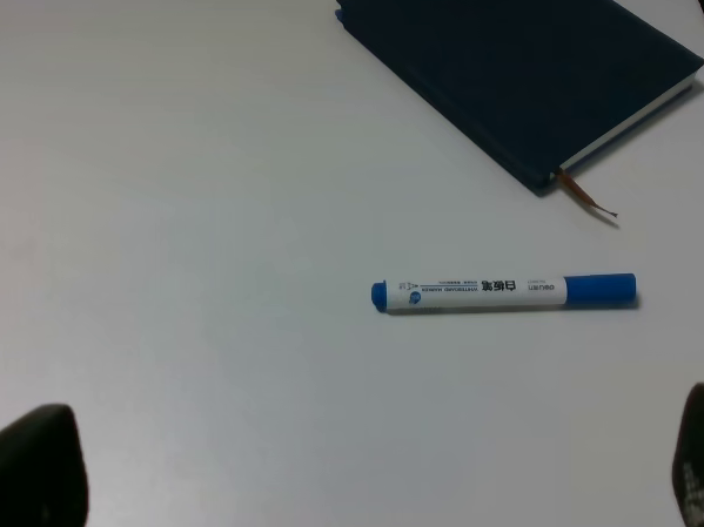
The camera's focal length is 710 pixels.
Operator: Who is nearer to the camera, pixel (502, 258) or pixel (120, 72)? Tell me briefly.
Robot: Of pixel (502, 258) and pixel (120, 72), the shallower in depth is pixel (502, 258).
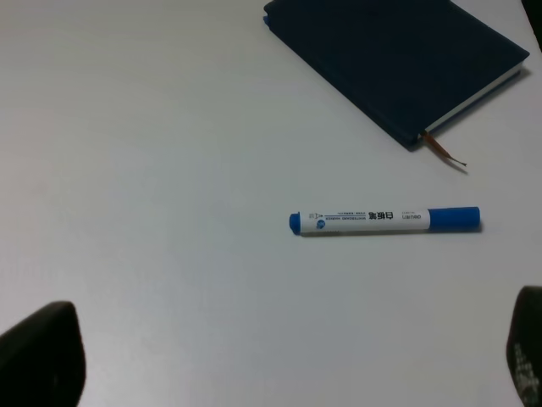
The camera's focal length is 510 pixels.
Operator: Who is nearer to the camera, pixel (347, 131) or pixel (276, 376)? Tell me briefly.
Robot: Of pixel (347, 131) and pixel (276, 376), the shallower in depth is pixel (276, 376).
